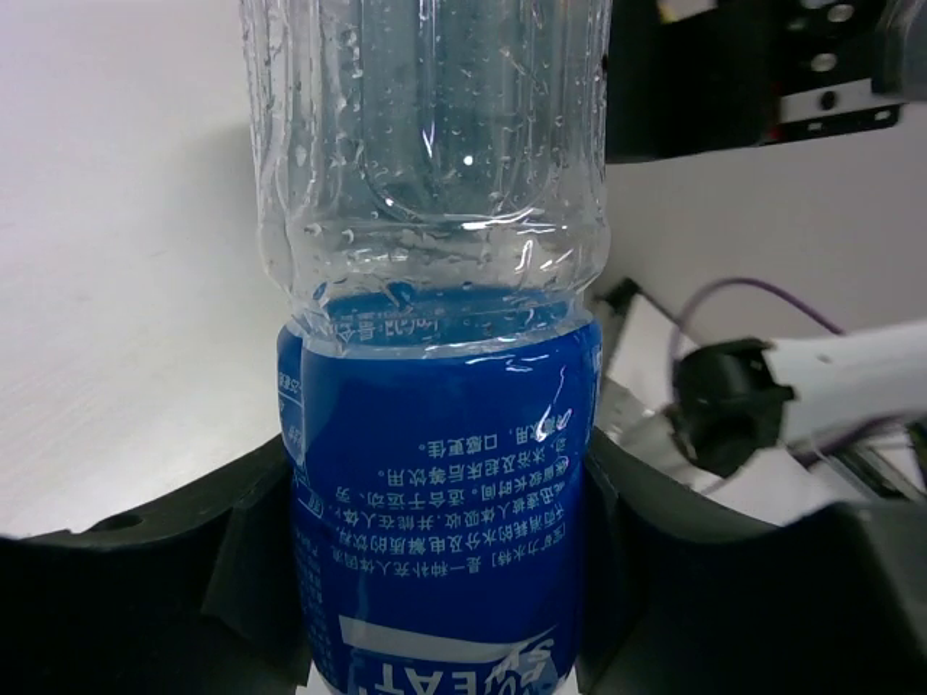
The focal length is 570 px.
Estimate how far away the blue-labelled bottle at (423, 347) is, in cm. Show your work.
Actual size ~ 4.9 cm
Endpoints: (278, 347), (598, 347)
Apparent size = 598 - 278 = 320 px
Distance = focal length * actual size / apparent size = 570 * 4.9 / 320 = 8.7 cm
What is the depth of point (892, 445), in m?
1.00
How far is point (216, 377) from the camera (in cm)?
35.3
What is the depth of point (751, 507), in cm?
62.0
